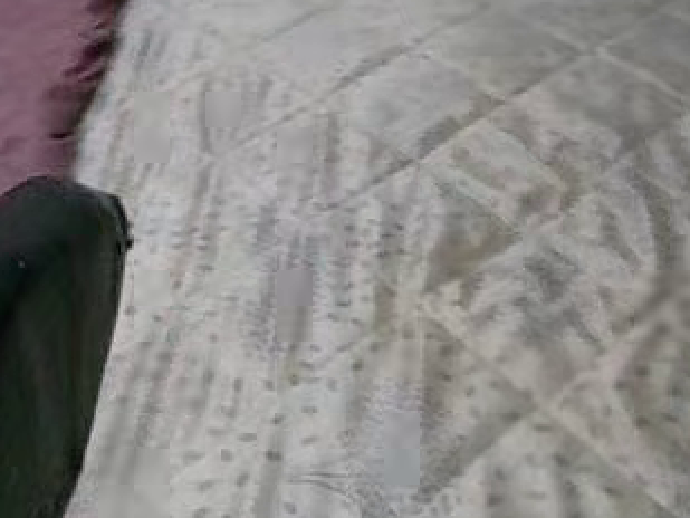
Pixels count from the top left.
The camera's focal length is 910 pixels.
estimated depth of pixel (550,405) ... 18.9 inches
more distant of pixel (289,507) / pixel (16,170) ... pixel (16,170)
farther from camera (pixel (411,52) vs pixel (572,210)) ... pixel (411,52)
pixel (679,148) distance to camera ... 24.1 inches
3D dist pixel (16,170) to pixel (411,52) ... 12.0 inches
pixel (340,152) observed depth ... 24.4 inches
